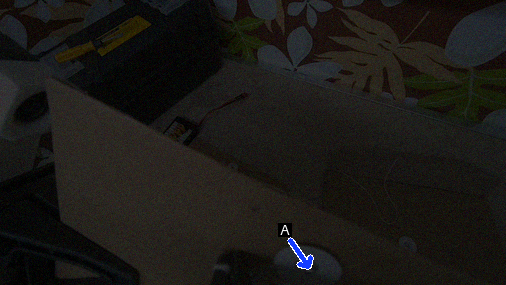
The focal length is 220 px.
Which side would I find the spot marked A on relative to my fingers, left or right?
right

